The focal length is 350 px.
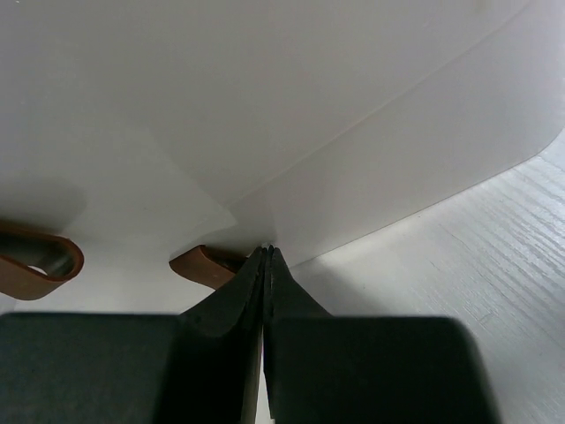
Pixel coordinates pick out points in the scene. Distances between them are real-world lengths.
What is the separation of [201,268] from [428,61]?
0.101 metres

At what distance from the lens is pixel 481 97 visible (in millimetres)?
90

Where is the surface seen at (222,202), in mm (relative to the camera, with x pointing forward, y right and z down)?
(105, -18, -4)

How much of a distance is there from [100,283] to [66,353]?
0.368 feet

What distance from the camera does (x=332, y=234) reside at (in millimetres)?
143

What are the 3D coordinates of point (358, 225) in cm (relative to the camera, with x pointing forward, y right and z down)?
(14.1, 3.1, 0.3)

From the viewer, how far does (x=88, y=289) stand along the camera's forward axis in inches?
5.26

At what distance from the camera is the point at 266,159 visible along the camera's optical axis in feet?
0.303

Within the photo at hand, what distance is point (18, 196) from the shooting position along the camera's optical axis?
81mm

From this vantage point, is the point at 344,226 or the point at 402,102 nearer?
the point at 402,102

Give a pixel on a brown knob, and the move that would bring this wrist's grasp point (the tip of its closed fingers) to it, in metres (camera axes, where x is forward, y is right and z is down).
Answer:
[205, 266], offset (-0.018, -0.023, 0.002)

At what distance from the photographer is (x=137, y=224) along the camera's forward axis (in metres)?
0.103

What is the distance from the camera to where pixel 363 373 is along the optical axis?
0.031 m

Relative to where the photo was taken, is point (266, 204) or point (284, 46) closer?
point (284, 46)

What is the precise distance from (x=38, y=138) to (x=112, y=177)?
18mm

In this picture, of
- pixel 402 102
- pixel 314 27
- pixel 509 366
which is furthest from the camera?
pixel 509 366

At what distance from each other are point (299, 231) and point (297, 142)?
0.171ft

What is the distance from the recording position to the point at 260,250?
5.41 inches
